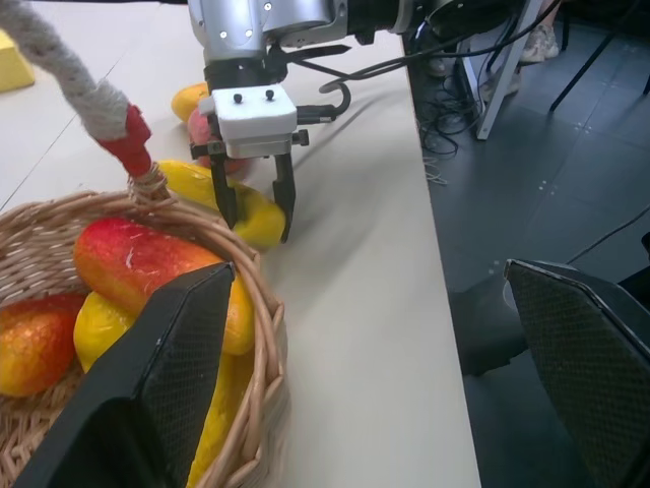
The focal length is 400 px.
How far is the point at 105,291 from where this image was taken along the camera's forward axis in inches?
8.88

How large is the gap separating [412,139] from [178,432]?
0.394 m

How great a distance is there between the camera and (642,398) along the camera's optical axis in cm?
5.9

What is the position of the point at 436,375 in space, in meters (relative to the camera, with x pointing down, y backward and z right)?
(0.089, -0.271, 0.076)

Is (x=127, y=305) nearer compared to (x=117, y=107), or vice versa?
(x=117, y=107)

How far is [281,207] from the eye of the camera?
318 millimetres

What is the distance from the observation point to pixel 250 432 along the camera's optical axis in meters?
0.153

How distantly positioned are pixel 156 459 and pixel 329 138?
1.251ft

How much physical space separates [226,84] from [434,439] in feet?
0.843

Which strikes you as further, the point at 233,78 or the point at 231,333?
the point at 233,78

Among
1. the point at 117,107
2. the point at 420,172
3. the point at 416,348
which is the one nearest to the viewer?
the point at 117,107

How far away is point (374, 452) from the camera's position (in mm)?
240

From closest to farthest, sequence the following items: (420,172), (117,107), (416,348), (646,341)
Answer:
1. (646,341)
2. (117,107)
3. (416,348)
4. (420,172)

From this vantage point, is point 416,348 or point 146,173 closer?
point 146,173

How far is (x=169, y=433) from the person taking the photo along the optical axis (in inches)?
2.47

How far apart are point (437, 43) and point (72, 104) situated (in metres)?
0.285

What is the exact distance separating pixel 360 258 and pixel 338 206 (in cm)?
5.8

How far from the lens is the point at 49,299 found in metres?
0.257

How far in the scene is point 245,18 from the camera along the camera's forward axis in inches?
9.90

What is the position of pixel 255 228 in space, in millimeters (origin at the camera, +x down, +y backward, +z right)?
(-13, -311, -53)

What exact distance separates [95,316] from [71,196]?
0.232ft

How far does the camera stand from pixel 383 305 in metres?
0.303

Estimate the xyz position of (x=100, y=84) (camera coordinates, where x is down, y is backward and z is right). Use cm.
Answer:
(-6.5, -16.1, -9.0)
